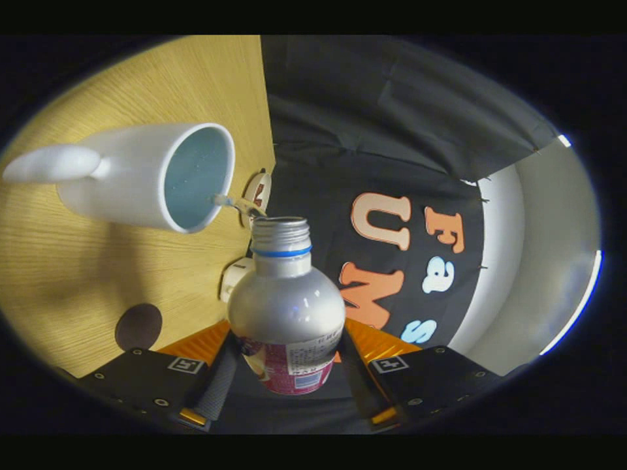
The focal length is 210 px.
> Along the viewing direction, how far away is the spot at (418, 226)?
Depth: 75.3 cm.
> How far back is the dark round coaster at pixel (138, 326) relative to the spot at (112, 264), as seen by the camera? Not visible? Then just say N/A.
Looks like 4.3 cm.
> The spot at (417, 214) is how far from the camera?
76.0 cm.
